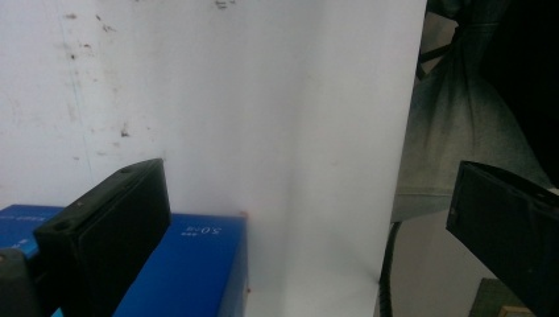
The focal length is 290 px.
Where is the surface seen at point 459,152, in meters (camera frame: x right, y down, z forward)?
(0.231, -0.008, 0.367)

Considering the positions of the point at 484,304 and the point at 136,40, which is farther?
the point at 484,304

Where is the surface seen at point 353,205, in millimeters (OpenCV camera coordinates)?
(72, 45, 279)

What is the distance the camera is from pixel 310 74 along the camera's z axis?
9.55 inches

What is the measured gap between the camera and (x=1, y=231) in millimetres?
247

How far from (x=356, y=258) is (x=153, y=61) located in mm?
270

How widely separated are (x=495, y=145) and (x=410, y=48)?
0.212 metres

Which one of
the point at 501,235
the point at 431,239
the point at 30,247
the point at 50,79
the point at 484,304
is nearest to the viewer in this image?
the point at 501,235

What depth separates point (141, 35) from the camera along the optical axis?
0.238 m

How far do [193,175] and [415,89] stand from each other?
34.3 cm

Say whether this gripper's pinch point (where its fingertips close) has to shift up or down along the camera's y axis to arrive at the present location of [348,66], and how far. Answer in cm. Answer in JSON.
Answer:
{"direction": "up", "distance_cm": 8.5}

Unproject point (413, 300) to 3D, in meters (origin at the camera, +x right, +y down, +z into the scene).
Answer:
(0.546, 0.579, 1.163)

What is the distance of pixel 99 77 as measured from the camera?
0.820 feet

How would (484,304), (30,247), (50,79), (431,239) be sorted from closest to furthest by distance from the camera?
(30,247) → (50,79) → (431,239) → (484,304)

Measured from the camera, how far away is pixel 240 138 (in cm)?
26.2

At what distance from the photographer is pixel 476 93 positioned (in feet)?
1.181

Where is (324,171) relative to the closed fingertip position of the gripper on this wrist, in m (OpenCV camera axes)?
(0.033, 0.004, 0.155)

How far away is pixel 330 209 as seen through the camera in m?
0.281

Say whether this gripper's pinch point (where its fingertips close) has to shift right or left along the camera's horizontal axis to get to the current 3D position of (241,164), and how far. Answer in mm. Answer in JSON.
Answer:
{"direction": "left", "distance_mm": 45}

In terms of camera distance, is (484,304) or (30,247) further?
(484,304)

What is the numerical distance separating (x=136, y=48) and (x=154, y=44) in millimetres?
17

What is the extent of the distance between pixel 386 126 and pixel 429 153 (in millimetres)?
164

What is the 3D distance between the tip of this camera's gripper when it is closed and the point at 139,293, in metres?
0.153

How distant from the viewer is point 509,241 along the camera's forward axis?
7.1 centimetres

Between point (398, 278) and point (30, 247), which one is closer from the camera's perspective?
point (30, 247)

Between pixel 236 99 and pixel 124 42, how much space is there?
0.105 meters

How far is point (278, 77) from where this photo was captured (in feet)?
0.801
